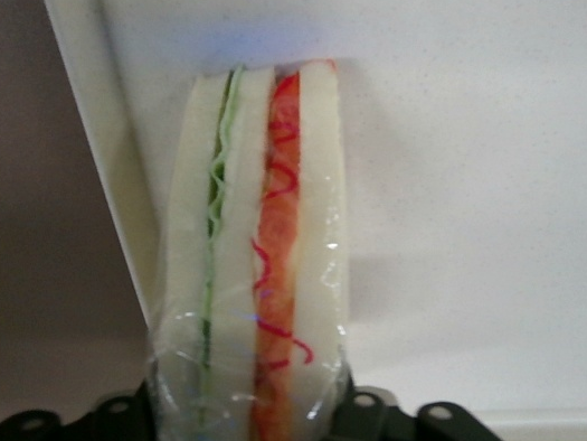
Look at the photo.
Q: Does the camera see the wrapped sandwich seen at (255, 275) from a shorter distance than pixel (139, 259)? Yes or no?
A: yes
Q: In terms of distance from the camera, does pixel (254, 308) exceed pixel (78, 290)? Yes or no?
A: no
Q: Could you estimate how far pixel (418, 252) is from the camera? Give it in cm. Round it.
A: 18 cm
